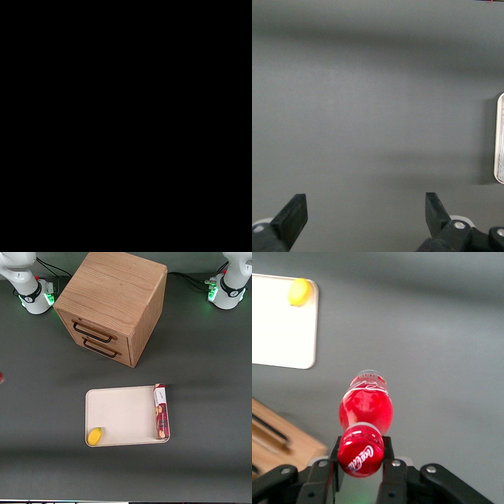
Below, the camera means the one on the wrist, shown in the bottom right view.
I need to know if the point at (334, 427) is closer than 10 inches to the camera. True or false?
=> False.
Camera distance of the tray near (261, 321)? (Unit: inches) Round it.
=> Looks like 24 inches.
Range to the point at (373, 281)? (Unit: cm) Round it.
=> Roughly 58 centimetres from the viewpoint.
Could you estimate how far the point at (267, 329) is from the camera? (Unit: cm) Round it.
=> The point at (267, 329) sits about 60 centimetres away.
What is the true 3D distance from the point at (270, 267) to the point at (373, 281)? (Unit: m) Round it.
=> Close to 0.30 metres.
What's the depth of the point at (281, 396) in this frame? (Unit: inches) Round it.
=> Its depth is about 25 inches.
